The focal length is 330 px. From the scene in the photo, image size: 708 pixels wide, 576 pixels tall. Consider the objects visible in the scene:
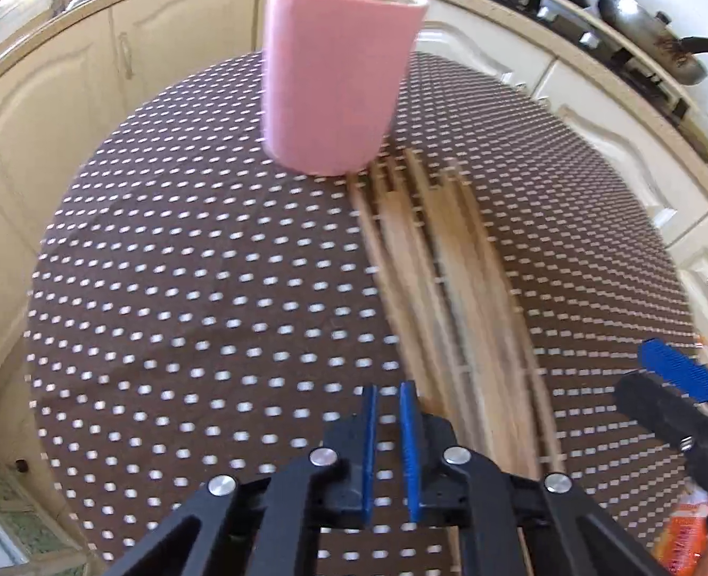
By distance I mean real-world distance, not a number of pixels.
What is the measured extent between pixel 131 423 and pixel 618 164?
706 millimetres

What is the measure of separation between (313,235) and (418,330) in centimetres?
6.6

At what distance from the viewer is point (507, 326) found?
146 millimetres

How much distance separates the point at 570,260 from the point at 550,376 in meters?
0.091

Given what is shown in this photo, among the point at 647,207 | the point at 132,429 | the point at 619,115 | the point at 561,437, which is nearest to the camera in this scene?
the point at 132,429

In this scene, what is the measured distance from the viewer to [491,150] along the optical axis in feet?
0.741

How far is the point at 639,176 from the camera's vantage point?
39.8 centimetres

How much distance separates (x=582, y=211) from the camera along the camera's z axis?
21.6 centimetres

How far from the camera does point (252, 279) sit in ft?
0.455

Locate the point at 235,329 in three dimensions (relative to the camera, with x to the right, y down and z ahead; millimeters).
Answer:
(-49, 16, 127)

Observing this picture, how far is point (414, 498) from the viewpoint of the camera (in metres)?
0.065

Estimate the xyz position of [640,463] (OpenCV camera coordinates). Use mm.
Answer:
(170, 103, 117)

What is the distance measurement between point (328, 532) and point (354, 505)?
0.050 m

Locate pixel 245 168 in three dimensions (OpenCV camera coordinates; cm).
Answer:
(-6.3, -6.9, 17.2)

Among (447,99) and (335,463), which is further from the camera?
(447,99)

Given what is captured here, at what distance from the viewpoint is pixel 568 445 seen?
121mm

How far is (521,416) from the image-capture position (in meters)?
0.124

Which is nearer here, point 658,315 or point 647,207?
point 658,315

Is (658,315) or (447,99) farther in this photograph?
(447,99)

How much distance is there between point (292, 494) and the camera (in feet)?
0.207

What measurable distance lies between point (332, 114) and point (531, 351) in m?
0.151

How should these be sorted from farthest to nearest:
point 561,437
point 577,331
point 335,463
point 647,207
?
point 647,207, point 577,331, point 561,437, point 335,463

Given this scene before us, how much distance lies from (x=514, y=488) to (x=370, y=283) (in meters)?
0.104
